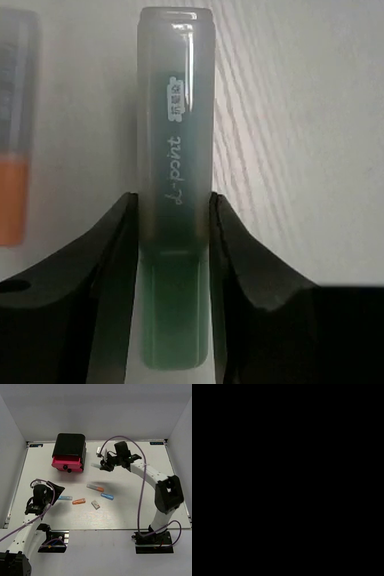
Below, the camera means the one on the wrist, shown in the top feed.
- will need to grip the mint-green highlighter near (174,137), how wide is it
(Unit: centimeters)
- 2.2 cm
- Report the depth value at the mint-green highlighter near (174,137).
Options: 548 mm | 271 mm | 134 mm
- 134 mm
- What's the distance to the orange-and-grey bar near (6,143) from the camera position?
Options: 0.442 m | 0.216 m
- 0.216 m
